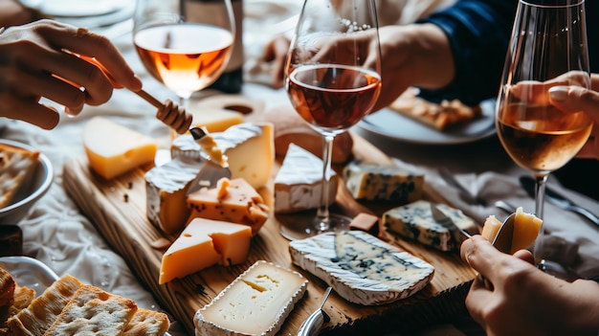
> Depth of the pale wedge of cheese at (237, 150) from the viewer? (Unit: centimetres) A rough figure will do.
~115 centimetres.
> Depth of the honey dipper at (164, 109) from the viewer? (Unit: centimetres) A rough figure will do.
~98 centimetres.
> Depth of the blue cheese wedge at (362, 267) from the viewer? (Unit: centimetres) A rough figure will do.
~100 centimetres.
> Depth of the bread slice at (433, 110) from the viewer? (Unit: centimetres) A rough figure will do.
~133 centimetres.
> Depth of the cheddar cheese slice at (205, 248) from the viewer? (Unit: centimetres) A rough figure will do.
~101 centimetres.
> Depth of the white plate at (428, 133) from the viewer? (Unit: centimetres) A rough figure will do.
~130 centimetres.
